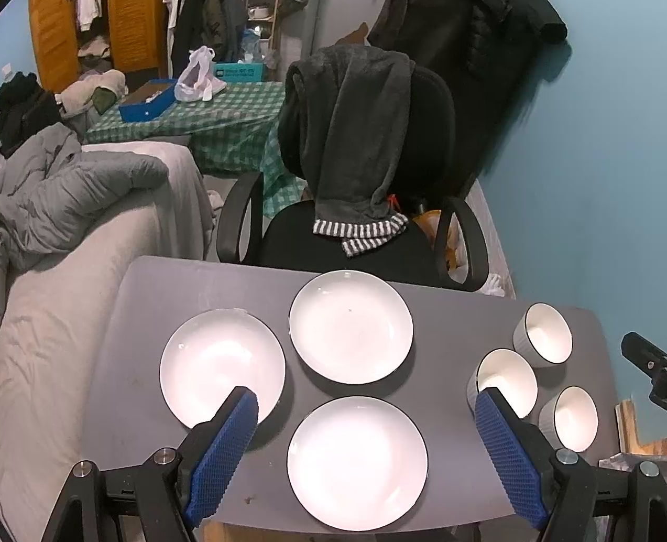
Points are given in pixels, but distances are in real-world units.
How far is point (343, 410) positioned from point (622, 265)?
63.9 centimetres

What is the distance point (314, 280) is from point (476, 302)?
0.28 meters

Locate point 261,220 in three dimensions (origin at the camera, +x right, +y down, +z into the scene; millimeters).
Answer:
(-189, -132, 820)

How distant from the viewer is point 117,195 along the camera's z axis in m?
0.82

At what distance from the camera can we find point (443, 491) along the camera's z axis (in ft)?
1.11

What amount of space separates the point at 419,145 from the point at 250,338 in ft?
2.05

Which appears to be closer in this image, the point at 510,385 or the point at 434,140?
the point at 510,385

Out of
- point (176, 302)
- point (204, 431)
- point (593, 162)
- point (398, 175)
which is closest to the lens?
point (204, 431)

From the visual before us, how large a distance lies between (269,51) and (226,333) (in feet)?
6.49

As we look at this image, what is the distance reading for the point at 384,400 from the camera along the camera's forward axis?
408 mm

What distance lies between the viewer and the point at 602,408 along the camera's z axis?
0.41 meters

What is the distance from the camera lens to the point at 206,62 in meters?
1.41

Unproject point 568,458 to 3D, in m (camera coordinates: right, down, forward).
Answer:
(0.061, 0.048, 0.057)

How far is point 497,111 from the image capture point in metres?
0.93

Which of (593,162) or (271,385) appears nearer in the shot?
(271,385)

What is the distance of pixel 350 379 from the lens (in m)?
0.39

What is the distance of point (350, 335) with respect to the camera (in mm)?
441

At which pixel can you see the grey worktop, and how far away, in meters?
(446, 453), 0.370 meters
